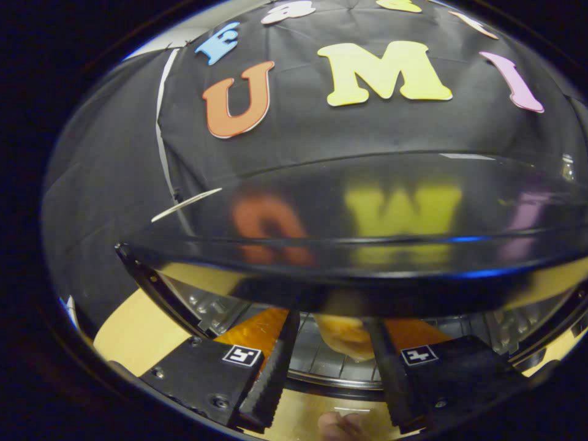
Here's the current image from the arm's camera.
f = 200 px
Question: Say the depth of the spot at pixel column 237, row 91. In inches, please. Return JSON.
Answer: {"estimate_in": 21.6}

Question: Along the viewing direction, how far away is the spot at pixel column 211, row 166 in inches? Return JSON.
Answer: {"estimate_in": 27.1}

Question: How far is the spot at pixel column 320, row 101 from where the picture was taken in inches? Return JSON.
Answer: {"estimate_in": 18.4}

Question: Where along the depth axis is the spot at pixel column 321, row 146, counting from the camera in inches? Return JSON.
Answer: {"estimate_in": 20.2}

Question: Give me the depth of the spot at pixel column 417, row 111. In inches, please. Return JSON.
Answer: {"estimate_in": 14.3}

Question: Does the camera see the spot at pixel column 402, row 343 from a shorter distance than the spot at pixel column 290, row 125? Return JSON.
Answer: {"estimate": true}

Question: Distance, the spot at pixel column 211, row 166 to the spot at pixel column 237, row 91 in inches? Return JSON.
Answer: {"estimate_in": 13.4}

